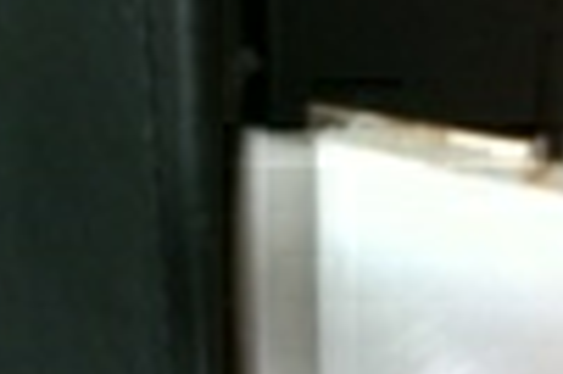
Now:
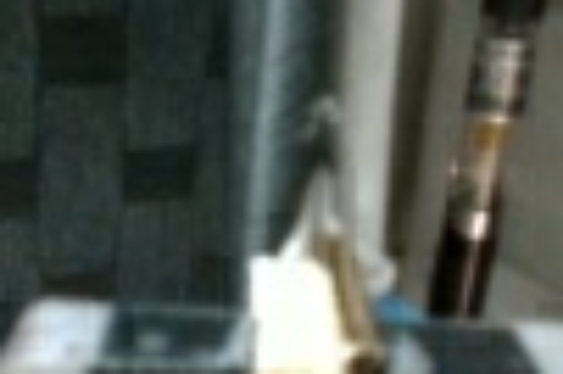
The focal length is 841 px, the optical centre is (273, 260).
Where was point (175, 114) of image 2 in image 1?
out of view
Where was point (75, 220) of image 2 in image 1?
out of view
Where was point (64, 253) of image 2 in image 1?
out of view
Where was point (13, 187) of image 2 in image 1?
out of view
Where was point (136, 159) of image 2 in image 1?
out of view
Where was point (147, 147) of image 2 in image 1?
out of view
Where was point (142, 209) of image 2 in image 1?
out of view
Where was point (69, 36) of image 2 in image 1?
out of view
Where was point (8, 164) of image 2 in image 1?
out of view
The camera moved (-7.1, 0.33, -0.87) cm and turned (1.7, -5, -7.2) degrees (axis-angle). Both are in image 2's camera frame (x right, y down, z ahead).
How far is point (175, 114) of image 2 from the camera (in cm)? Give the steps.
Same point in image 1: out of view, so can't triangulate
Estimated depth ≈ 37.5 cm
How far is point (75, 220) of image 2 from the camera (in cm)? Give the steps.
Same point in image 1: out of view, so can't triangulate
Estimated depth ≈ 38.2 cm
